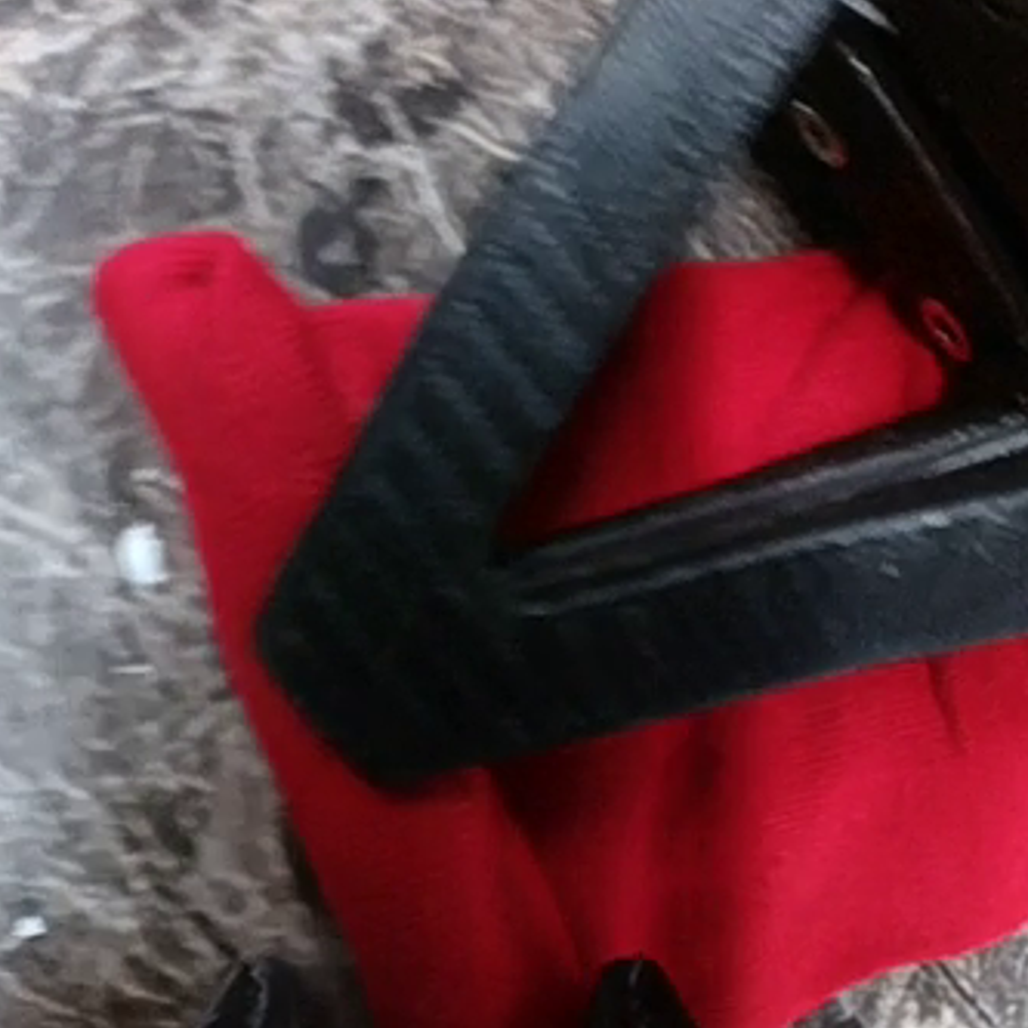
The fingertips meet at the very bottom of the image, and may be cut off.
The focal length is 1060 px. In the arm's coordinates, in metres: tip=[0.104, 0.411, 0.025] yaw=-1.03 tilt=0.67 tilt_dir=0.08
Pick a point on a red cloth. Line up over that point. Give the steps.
Red cloth: pixel (798, 841)
Going straight down, the gripper lands at: (439, 1008)
Error right in the picture ≈ 0.038 m
Error up in the picture ≈ 0.011 m
Picture right, in the arm's axes = (cos(yaw), sin(yaw)) = (cos(-1.03), sin(-1.03)) = (0.515, -0.857)
Picture up, in the arm's axes = (-sin(yaw), cos(yaw)) = (0.857, 0.515)
Move = error right * picture right + error up * picture up = 0.038 * (0.515, -0.857) + 0.011 * (0.857, 0.515) = (0.029, -0.027) m
New position = tip + move = (0.104, 0.411) + (0.029, -0.027) = (0.133, 0.384) m
Distance to move = sqrt(0.029^2 + (-0.027)^2) = 0.040 m
Lined up already (within 0.02 m)? 0.040 >= 0.02, so no
